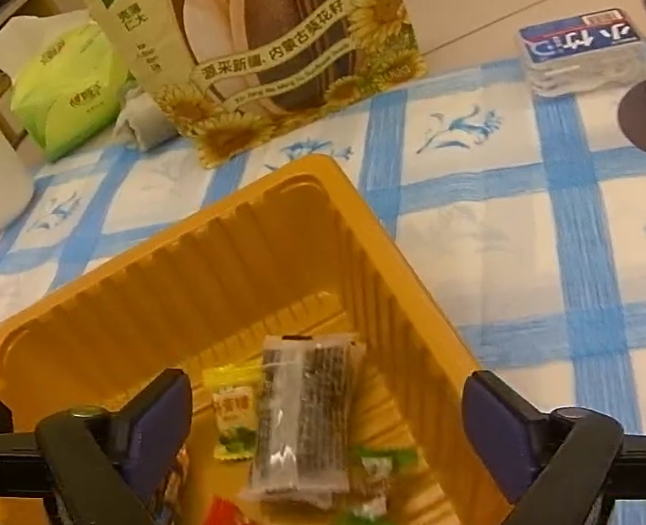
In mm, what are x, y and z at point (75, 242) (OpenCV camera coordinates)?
(-197, -15, 476)

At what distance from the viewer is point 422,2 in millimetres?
546

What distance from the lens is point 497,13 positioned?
0.488 m

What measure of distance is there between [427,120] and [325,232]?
0.478 feet

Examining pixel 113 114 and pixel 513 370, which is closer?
pixel 513 370

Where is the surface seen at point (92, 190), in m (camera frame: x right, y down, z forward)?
(-0.202, -0.062, 0.527)

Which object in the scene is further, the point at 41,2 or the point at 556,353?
the point at 41,2

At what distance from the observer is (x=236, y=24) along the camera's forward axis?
0.404 metres

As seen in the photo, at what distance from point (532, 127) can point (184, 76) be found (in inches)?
9.27

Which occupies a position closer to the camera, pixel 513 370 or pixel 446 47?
pixel 513 370

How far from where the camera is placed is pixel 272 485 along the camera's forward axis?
250mm

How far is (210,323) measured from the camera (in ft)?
1.119

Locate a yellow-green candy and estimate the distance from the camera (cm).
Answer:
[235,411], 29.1 cm

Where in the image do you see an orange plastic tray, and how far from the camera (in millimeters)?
[243,255], 330 millimeters

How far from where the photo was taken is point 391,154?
1.342 feet

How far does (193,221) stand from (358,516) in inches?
6.68

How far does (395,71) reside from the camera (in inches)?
18.31

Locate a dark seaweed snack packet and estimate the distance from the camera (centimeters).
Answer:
(303, 420), 26.8 centimeters

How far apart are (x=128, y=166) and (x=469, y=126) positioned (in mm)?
293

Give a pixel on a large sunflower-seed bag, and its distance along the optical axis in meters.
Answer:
[237,2], 0.394 meters

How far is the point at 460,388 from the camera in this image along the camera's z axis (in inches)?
8.08
